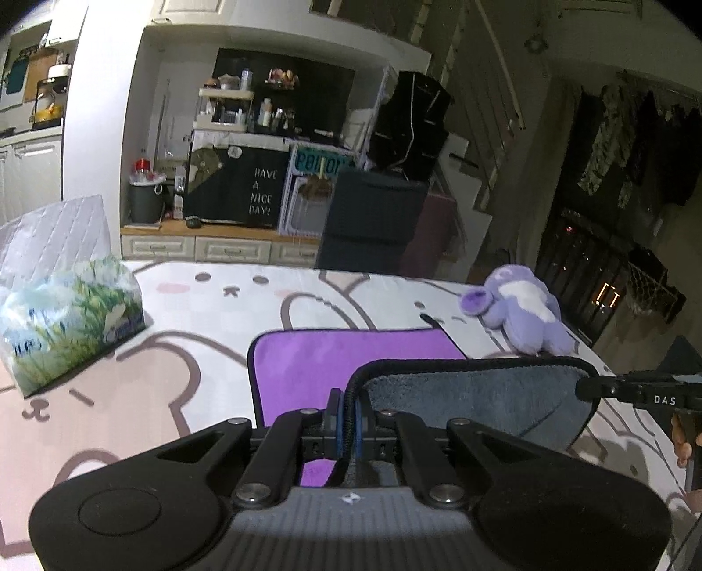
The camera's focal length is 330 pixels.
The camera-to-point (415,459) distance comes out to 0.07 metres.
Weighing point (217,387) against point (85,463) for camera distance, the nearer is point (85,463).
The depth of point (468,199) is 2.20 metres.
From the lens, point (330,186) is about 1.89 metres away.
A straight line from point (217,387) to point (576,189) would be 3.17 metres long.
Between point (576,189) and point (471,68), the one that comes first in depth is point (471,68).
